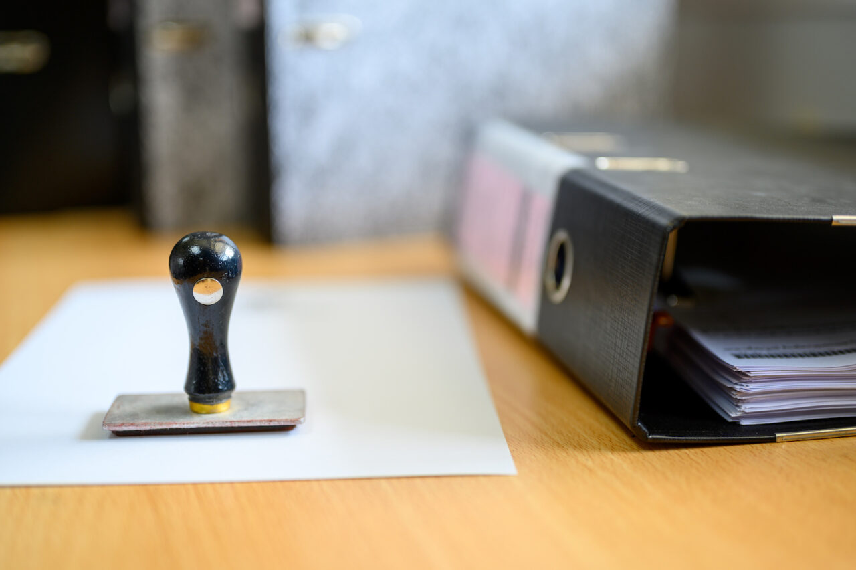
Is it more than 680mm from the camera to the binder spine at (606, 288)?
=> no
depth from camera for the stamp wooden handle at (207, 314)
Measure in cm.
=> 43.8cm
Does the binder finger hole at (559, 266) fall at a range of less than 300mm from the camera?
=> no
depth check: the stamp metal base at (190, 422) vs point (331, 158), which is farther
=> point (331, 158)
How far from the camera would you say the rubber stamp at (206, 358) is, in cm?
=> 44.7cm
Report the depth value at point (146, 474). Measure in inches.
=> 16.7in
